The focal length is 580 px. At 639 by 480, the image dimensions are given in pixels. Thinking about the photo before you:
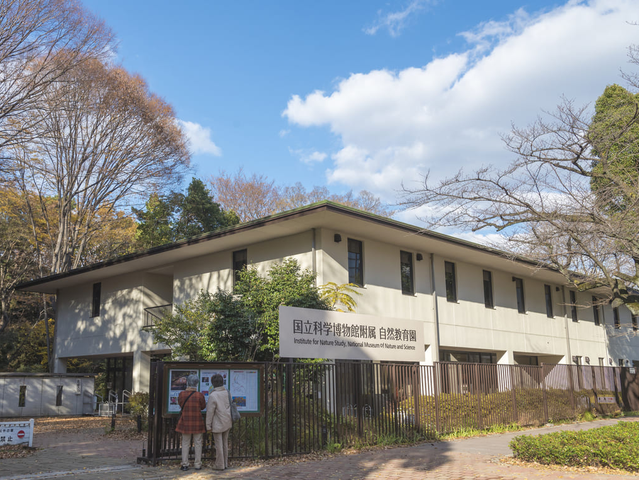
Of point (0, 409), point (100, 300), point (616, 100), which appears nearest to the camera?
point (616, 100)

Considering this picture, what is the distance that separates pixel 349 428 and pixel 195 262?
1189 cm

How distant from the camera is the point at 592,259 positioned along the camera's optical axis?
43.2ft

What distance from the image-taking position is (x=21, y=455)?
11.5m

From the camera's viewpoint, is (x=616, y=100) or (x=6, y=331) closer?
(x=616, y=100)

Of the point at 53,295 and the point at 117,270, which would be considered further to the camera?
the point at 53,295

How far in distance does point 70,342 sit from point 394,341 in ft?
65.6

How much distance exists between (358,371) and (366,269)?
21.3 feet

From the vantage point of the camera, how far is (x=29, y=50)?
682 inches

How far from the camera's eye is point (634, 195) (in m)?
12.7

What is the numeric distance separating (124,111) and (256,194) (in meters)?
14.5

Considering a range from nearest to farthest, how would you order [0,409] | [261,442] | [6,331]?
[261,442]
[0,409]
[6,331]

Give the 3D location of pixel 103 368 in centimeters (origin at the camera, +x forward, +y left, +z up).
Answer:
(3537, 1327, -790)

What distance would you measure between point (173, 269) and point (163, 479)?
16.2 m

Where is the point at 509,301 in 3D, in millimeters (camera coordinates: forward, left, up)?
(25505, -8396, -2716)

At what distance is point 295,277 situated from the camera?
16.9m

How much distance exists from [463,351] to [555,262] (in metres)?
10.3

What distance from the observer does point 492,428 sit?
15.8m

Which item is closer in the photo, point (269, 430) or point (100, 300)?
point (269, 430)

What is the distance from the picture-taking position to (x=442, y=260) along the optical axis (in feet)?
73.6

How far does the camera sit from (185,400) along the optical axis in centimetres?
988

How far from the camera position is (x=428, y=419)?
14.1 metres

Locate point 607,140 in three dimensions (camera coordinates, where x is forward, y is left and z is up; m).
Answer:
(12.84, -6.41, 2.22)
